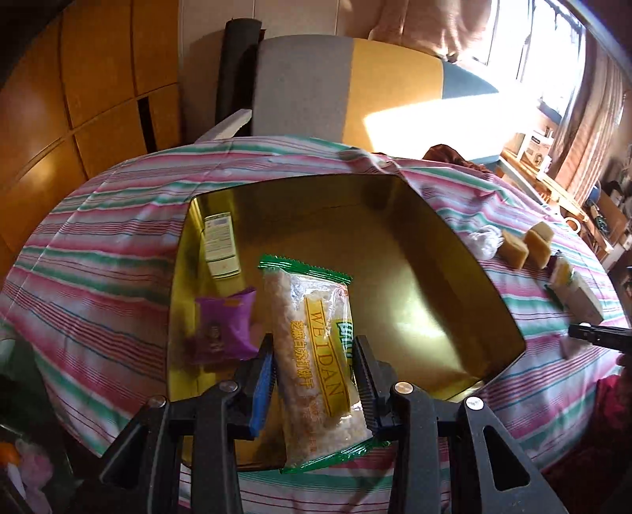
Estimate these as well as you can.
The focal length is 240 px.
**From this vantage point, how far off is the surface at column 395, row 230?**
30.6 centimetres

**What is the Euclidean distance between the surface at column 395, row 230 and the surface at column 252, row 462?**
30.2 centimetres

**I'm trying to figure out if the surface at column 252, row 462 or the surface at column 247, row 82 is closer to the camera. Which?**
the surface at column 252, row 462

**Nearer to camera: the surface at column 428, row 411, or the surface at column 502, row 165?**
the surface at column 428, row 411

**Seen from the camera, which is farther off, the surface at column 447, row 155 or the surface at column 200, row 222?**
the surface at column 447, row 155

